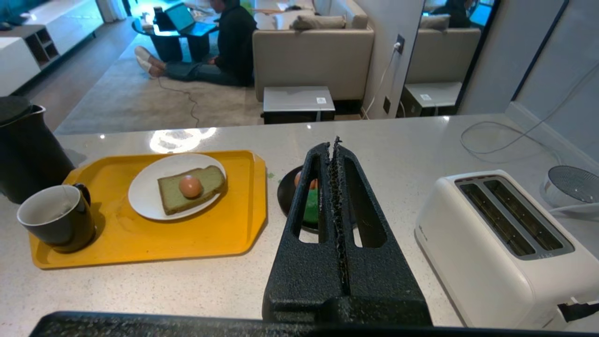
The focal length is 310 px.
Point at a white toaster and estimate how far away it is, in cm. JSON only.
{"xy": [500, 243], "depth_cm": 38.7}
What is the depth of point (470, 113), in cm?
118.4
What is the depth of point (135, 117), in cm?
239.3
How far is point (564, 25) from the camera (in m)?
0.786
